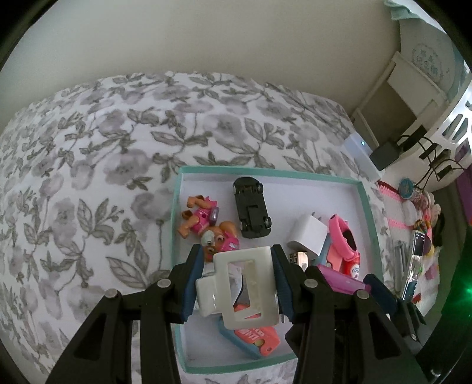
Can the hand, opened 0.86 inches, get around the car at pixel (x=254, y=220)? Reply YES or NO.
NO
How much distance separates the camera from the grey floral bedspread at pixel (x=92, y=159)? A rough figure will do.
9 inches
